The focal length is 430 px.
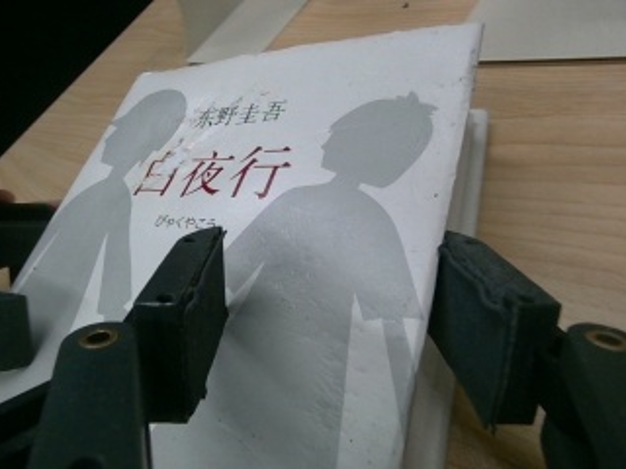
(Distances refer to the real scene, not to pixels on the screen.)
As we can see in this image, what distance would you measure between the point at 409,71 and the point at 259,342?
0.09 m

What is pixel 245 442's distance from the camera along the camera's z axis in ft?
0.27

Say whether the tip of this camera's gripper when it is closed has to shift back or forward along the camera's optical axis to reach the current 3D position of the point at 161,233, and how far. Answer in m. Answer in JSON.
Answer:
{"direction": "forward", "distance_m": 0.023}

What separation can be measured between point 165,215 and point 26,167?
0.35 m

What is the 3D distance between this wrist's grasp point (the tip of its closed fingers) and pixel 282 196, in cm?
2.0

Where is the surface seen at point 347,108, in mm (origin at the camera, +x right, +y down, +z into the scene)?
(10, -37, 126)

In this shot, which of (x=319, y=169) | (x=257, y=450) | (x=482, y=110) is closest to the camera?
(x=257, y=450)

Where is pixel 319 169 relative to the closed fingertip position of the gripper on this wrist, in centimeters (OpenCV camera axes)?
(-0.1, -2.4, 0.1)

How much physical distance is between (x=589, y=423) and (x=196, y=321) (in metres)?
0.06

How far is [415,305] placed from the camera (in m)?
0.08

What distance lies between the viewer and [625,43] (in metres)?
0.15

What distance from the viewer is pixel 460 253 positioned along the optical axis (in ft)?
0.28

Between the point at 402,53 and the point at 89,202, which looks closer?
the point at 402,53

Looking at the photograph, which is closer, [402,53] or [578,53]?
[402,53]

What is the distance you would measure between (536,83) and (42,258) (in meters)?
0.20

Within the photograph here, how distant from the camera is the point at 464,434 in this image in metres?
0.10

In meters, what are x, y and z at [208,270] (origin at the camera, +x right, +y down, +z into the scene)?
(-0.020, 0.007, 0.082)

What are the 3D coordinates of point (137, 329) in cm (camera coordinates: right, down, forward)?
(-2.8, 1.5, 6.6)

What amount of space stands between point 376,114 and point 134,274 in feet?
0.28

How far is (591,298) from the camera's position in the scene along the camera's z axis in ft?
0.38

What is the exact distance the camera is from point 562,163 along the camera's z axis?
142mm

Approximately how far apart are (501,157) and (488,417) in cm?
10.7

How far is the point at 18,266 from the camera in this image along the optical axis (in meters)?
0.19

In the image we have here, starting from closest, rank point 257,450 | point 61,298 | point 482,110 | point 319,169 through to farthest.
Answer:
point 257,450, point 319,169, point 61,298, point 482,110

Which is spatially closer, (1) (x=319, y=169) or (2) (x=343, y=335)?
(2) (x=343, y=335)

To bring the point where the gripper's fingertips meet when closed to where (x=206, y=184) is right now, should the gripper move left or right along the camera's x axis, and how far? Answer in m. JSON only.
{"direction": "left", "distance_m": 0.038}

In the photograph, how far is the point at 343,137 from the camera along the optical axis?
118mm
